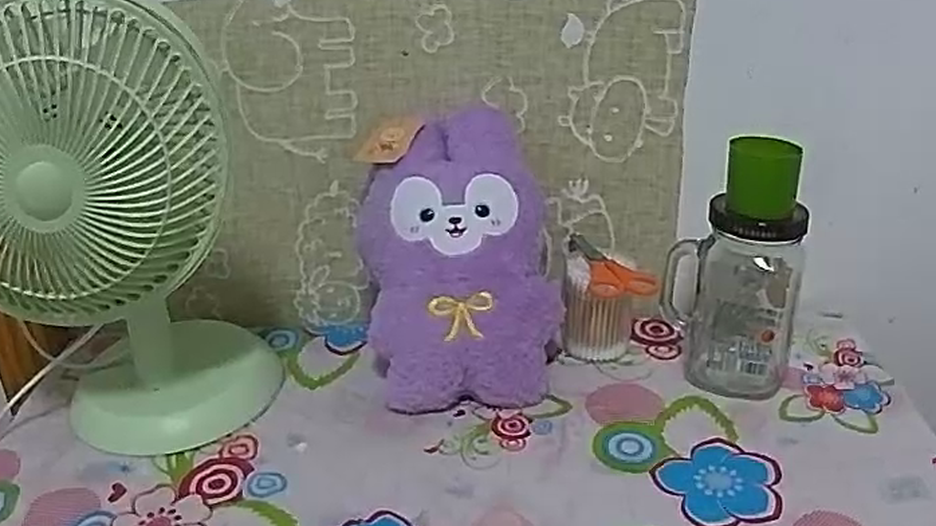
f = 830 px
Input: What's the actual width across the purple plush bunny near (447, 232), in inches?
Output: 4.8
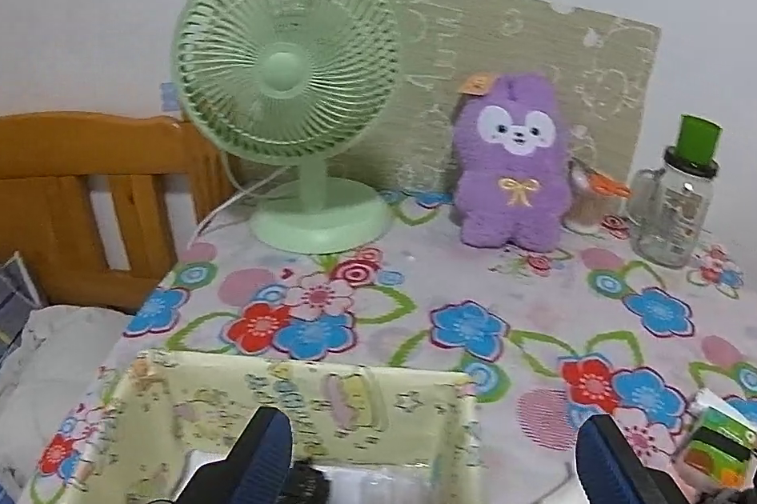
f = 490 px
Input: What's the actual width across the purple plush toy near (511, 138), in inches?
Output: 5.0
